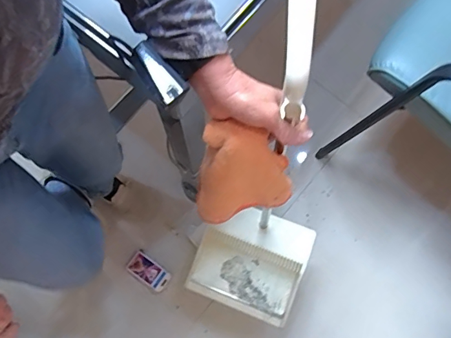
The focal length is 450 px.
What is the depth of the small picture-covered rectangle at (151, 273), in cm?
128.6
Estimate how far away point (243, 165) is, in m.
0.56
